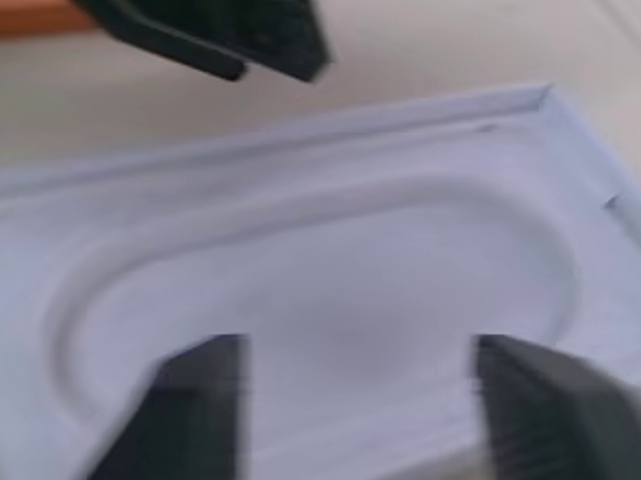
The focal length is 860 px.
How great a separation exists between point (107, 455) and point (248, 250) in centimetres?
14.5

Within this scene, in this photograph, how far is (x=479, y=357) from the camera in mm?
96

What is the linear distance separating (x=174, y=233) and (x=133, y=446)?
5.68 inches

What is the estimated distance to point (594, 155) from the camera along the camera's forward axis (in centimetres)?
27.0

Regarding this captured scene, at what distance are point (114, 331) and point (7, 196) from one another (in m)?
0.047

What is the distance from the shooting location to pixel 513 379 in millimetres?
86

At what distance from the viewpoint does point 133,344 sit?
189mm

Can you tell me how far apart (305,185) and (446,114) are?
0.058 m

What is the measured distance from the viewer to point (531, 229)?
24.1 cm

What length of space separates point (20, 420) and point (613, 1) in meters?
0.269

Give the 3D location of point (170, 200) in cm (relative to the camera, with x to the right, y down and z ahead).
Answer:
(-3.8, -1.0, 21.8)

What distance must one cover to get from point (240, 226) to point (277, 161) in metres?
0.027

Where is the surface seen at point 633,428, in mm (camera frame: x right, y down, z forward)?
(26, 16, 72)

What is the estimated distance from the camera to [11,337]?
0.184m

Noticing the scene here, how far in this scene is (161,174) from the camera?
0.223m

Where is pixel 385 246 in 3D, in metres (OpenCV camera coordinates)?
(0.017, 0.002, 0.225)

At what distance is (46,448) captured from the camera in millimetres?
168

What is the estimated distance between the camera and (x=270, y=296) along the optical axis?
0.206 m
